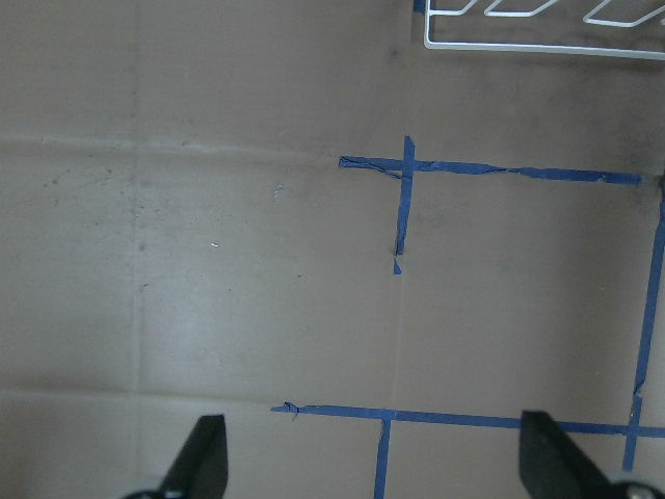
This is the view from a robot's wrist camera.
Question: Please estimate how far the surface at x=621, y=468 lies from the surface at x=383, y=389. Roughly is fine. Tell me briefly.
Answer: Around 25 cm, point to point.

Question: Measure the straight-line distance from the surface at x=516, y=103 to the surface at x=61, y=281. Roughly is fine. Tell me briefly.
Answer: About 46 cm.

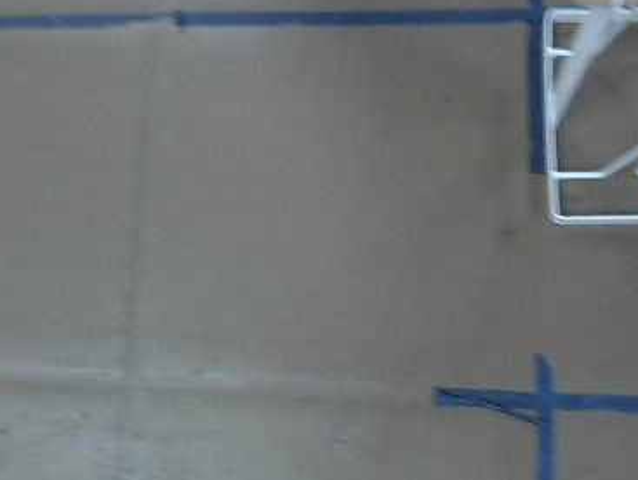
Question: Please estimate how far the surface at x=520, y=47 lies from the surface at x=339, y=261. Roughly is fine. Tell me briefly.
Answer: Around 18 cm, point to point.

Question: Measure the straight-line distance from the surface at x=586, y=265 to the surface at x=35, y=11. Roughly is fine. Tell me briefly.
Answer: About 40 cm.

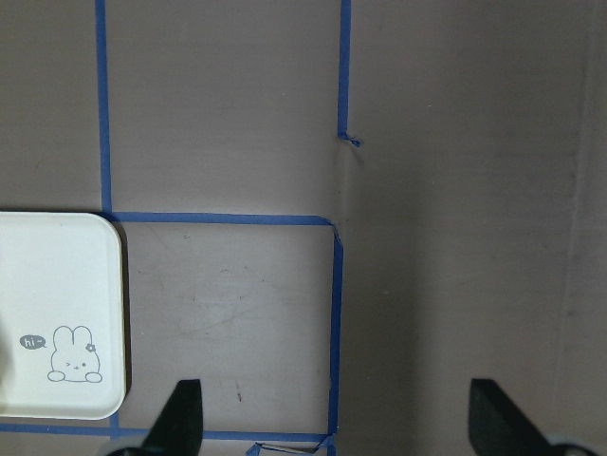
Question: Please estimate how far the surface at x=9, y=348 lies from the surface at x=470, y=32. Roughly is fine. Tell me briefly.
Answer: Around 58 cm, point to point.

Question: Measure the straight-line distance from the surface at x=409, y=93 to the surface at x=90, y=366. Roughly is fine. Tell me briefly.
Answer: About 44 cm.

